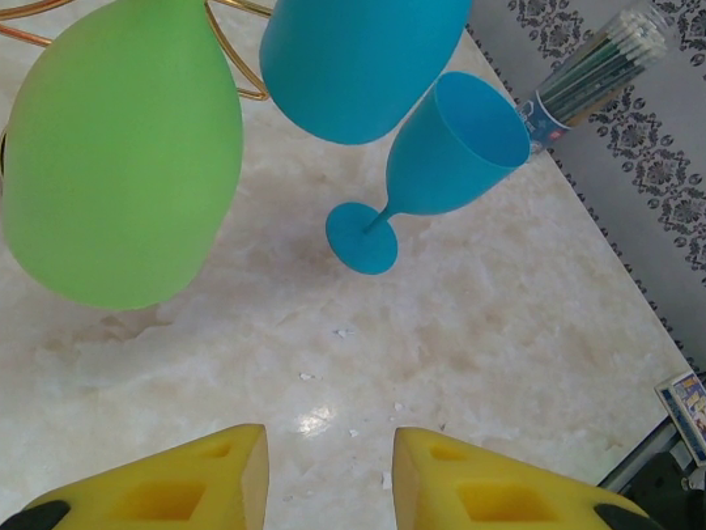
Operator: Which one is more in the foreground, the spot at pixel <7, 280> or the spot at pixel <632, 342>?
Robot: Going with the spot at pixel <7, 280>.
Operator: How far off is the spot at pixel <118, 292> from whoever took this picture? Answer in millimetres.
Robot: About 189 mm.
Operator: Quick one: depth of the spot at pixel <544, 334>? Answer in millimetres.
Robot: 538 mm or so.
Operator: Is the spot at pixel <411, 3> more in the foreground than the spot at pixel <658, 386>?
Robot: Yes
Operator: Where along the depth axis is the spot at pixel <272, 391>, counting from the camera? Answer in millimetres.
Robot: It's 367 mm away.
Operator: Report the point-to-point distance between the spot at pixel <411, 3> and the spot at pixel <632, 342>. Answer in millimetres.
Robot: Close to 545 mm.
